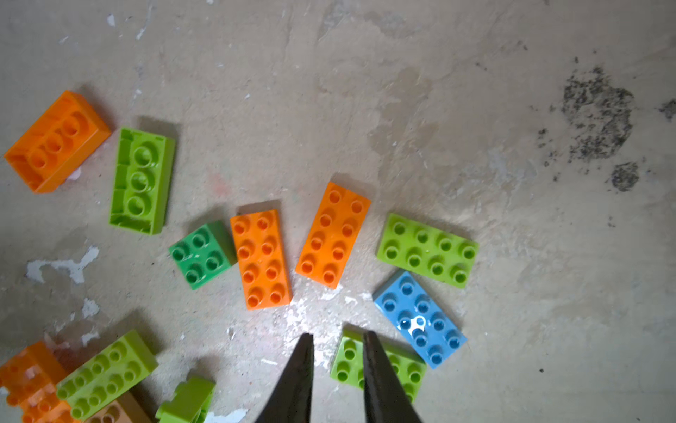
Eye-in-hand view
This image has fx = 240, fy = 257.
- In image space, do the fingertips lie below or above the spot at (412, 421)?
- The fingertips appear above the spot at (412, 421) in the image.
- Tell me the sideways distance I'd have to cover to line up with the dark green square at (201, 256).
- Probably 9.1 cm to the left.
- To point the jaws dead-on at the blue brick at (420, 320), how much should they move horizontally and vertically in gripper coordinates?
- In the gripper frame, pointing the fingers straight at the blue brick at (420, 320) calls for a shift of 5.8 cm to the right and 5.2 cm down.
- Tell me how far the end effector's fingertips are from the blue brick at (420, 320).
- 9.6 cm, roughly.
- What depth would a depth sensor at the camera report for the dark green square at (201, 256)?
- The camera is 15.8 cm from the dark green square at (201, 256).
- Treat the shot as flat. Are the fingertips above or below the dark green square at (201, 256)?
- The fingertips appear below the dark green square at (201, 256) in the shot.
